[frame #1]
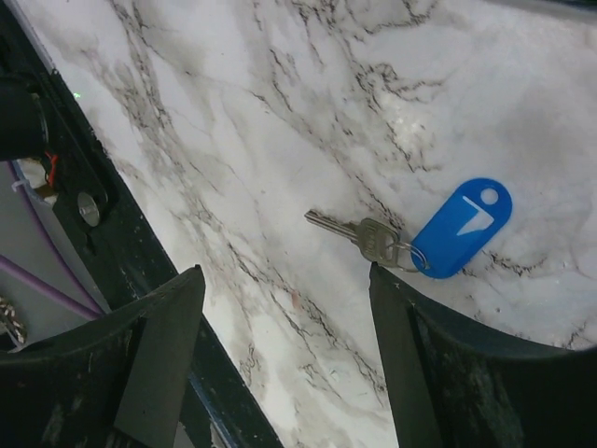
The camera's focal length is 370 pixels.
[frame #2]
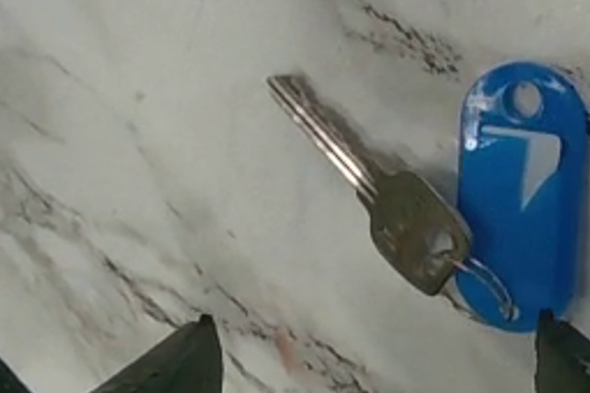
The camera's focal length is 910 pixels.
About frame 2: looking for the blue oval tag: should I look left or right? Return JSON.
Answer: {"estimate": "right"}
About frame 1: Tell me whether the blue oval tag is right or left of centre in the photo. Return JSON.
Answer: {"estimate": "right"}
